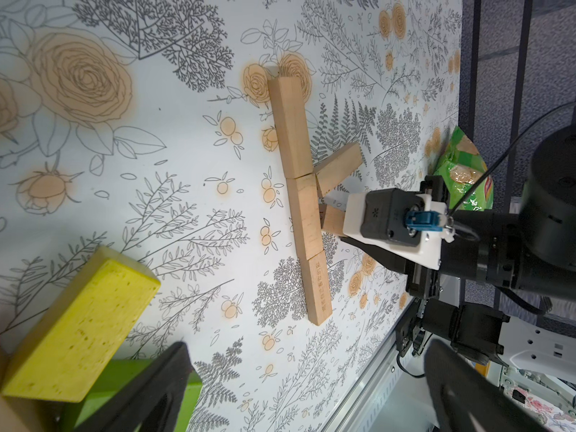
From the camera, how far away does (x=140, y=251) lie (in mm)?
154

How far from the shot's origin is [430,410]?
0.646 meters

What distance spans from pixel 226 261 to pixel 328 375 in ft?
0.706

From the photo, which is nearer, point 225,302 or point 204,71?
point 204,71

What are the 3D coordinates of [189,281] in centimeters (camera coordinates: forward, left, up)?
(17.6, 6.9, -4.3)

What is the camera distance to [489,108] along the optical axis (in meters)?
0.532

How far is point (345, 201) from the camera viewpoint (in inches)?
11.11

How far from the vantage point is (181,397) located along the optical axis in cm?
9.6

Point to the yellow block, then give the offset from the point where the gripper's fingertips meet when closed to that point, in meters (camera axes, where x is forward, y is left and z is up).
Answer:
(81,325), offset (0.021, 0.100, 0.003)

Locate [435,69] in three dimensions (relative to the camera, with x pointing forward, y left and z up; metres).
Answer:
(0.404, -0.257, 0.238)

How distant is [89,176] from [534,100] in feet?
2.419

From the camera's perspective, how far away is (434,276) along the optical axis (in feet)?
0.701

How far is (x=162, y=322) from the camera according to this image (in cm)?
16.8

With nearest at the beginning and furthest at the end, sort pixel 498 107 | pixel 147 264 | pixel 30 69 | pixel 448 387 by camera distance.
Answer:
1. pixel 448 387
2. pixel 30 69
3. pixel 147 264
4. pixel 498 107

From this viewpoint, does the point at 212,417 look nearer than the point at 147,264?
No

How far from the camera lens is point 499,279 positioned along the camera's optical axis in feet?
0.592

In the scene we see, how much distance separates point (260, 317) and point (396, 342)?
1.103 feet
